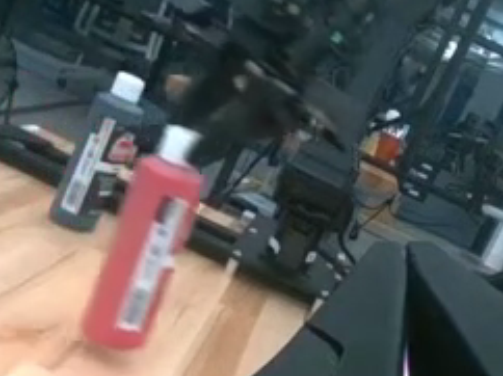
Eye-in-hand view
Depth estimate for the red bottle, please. In metres, please.
=> 0.462
Could you tell me whether the red bottle would fit into a gap 0.02 metres wide? Write 1 for yes and 0 for no.
=> 0
Give me the longest visible dimension of the red bottle. In metres, please.
=> 0.164
